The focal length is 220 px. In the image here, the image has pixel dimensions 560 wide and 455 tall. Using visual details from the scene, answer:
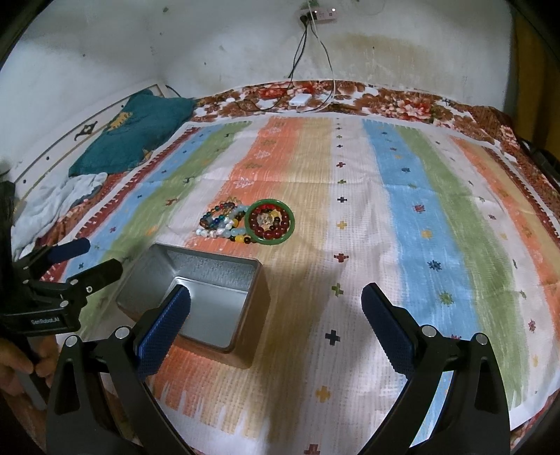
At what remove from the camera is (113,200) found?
0.46 metres

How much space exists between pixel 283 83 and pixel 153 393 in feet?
3.84

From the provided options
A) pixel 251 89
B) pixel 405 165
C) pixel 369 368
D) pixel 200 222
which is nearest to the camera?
pixel 369 368

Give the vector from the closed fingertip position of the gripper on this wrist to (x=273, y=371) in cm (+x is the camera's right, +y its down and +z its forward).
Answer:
(-0.6, 9.9, 4.4)

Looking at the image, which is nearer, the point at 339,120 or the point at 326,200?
the point at 326,200

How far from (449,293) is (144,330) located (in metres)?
0.30

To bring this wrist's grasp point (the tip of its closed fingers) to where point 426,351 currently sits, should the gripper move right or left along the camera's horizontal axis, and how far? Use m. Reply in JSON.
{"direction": "right", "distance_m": 0.049}

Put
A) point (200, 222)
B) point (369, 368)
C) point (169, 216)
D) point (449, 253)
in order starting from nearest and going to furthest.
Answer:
point (369, 368) < point (449, 253) < point (200, 222) < point (169, 216)

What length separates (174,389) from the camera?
0.16 metres

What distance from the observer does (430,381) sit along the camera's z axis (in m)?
0.04

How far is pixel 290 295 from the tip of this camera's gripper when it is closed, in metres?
0.12

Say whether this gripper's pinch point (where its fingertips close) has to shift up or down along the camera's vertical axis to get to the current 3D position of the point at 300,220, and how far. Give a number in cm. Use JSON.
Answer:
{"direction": "up", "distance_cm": 5.0}

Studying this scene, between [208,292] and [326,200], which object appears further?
[326,200]

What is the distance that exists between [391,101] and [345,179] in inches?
25.07

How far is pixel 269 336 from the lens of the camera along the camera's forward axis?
0.20 metres

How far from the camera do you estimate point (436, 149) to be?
1.520 ft

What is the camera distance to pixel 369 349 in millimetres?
173

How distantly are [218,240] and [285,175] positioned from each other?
193 millimetres

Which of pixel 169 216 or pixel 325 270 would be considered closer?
pixel 325 270

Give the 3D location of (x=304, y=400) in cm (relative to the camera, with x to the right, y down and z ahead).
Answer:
(2.2, 15.2, 14.6)

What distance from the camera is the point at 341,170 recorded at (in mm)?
412

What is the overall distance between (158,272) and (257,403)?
0.608ft

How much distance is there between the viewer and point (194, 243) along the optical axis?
0.31 meters

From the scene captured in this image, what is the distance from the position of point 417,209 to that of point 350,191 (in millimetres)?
123

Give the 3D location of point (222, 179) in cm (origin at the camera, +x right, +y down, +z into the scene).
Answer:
(-12.1, -10.6, 43.7)

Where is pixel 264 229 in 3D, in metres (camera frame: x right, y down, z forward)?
(-0.023, 0.000, 0.323)

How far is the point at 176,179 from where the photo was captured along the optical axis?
1.550 feet
